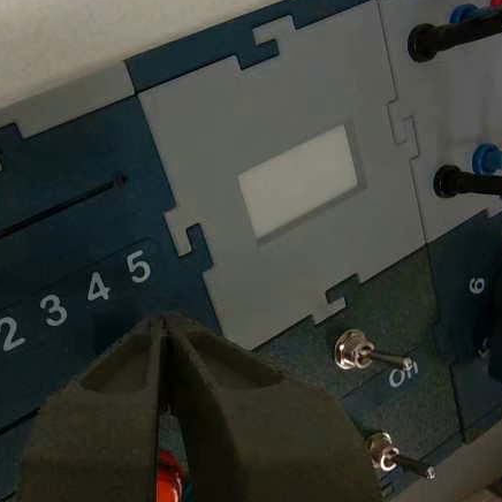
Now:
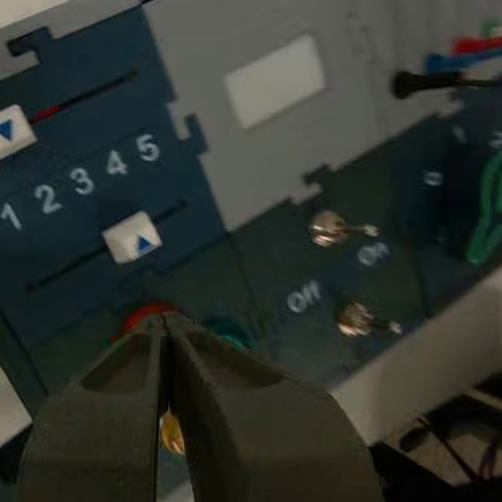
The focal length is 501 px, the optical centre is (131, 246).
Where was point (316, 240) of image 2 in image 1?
[337, 363]
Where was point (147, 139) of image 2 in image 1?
[138, 257]
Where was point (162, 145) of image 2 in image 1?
[157, 263]
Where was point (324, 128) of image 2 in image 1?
[354, 234]
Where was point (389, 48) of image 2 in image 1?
[435, 140]
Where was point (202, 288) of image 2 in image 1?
hidden
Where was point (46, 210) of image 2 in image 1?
[7, 346]
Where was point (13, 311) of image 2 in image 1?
out of view
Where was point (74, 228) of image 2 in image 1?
[42, 367]
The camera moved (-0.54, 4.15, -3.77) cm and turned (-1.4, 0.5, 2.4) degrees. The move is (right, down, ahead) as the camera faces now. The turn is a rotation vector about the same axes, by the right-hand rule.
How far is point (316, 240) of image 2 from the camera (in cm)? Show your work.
Match in image 1: (337, 363)
Lens distortion: small
Corrected for the turn = (337, 363) rotated by (1.4, -0.5, -2.4) degrees = (335, 341)
Parallax in y = 341 − 240 = 101 px
Pixels from centre = 341 − 246 = 95 px
Depth = (focal length × move down − pixels from centre × move ahead) / parallax = (501 × 4.15 − 95 × (-3.77)) / 101 = (2079.15 − (-358.15)) / 101 = 2437.3 / 101 = 24.1 cm
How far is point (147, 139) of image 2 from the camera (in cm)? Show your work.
Match in image 1: (138, 257)
Lens distortion: small
Corrected for the turn = (138, 257) rotated by (1.4, -0.5, -2.4) degrees = (134, 245)
Parallax in y = 245 − 139 = 106 px
Pixels from centre = 245 − 246 = -1 px
Depth = (focal length × move down − pixels from centre × move ahead) / parallax = (501 × 4.15 − (-1) × (-3.77)) / 106 = (2079.15 − 3.77) / 106 = 2075.38 / 106 = 19.6 cm
